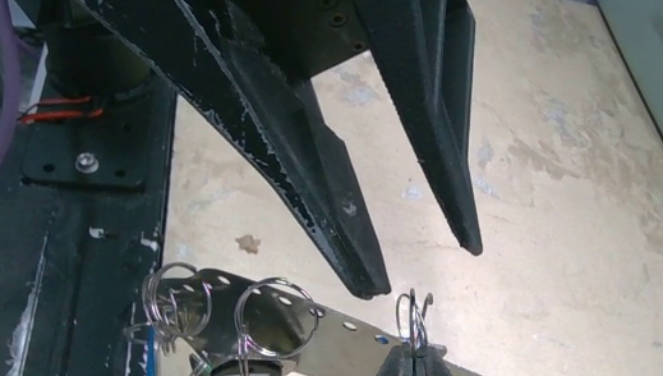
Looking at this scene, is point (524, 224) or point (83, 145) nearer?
point (83, 145)

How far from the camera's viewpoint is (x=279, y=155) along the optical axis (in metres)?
0.14

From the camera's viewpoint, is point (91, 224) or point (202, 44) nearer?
point (202, 44)

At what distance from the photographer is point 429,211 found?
43.9cm

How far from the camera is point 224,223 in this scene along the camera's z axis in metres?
0.40

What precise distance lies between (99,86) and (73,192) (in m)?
0.08

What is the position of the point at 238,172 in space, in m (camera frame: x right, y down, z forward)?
(-0.066, -0.011, 0.427)

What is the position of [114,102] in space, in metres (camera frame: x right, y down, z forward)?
(-0.150, -0.058, 0.426)

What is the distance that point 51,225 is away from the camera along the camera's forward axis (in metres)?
0.37

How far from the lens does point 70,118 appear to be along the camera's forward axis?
1.351 ft

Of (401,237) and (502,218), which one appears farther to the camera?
(502,218)

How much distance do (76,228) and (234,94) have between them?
0.27 meters

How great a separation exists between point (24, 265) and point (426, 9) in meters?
0.29

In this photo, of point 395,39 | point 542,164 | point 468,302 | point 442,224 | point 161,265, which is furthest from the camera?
point 542,164

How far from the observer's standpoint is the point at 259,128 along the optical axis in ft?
0.45

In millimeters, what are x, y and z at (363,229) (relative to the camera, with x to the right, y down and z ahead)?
(9, 12, 154)

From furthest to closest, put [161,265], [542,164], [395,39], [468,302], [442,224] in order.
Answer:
[542,164] → [442,224] → [468,302] → [161,265] → [395,39]

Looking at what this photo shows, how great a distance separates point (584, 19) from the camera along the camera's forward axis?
683mm

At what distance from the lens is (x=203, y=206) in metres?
0.40

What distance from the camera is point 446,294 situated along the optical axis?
393 mm

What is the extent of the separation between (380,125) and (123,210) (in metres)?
0.21

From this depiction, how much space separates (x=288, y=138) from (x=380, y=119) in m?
0.36
